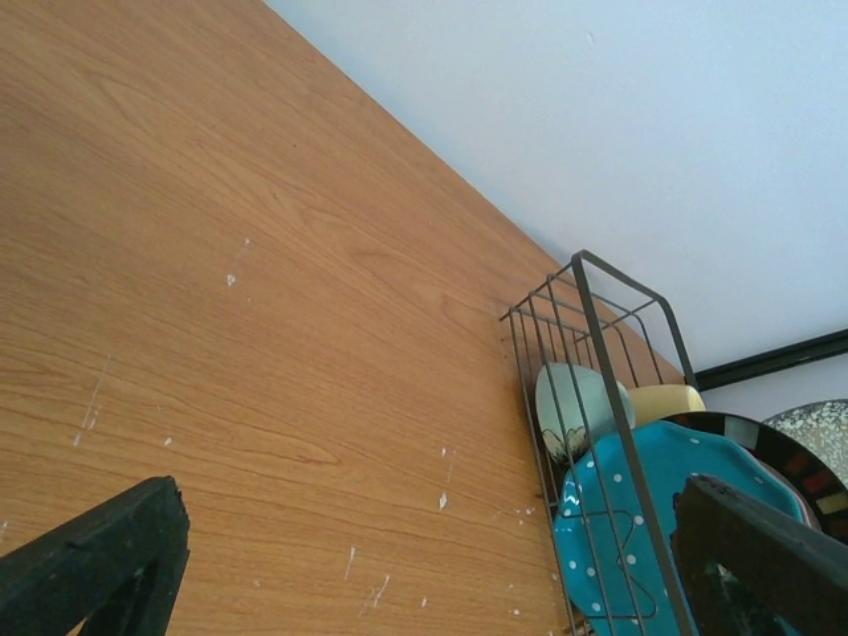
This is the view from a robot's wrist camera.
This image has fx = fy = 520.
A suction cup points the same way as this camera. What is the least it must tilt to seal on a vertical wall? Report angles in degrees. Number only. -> 36
